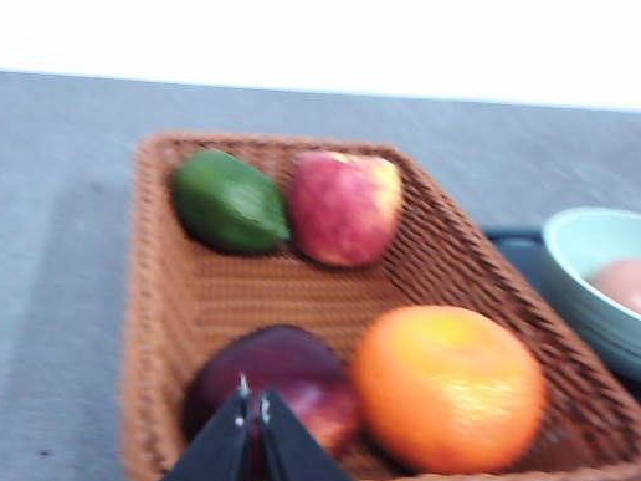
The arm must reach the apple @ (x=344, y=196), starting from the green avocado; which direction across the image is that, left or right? right
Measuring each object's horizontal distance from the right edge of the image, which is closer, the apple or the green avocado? the apple
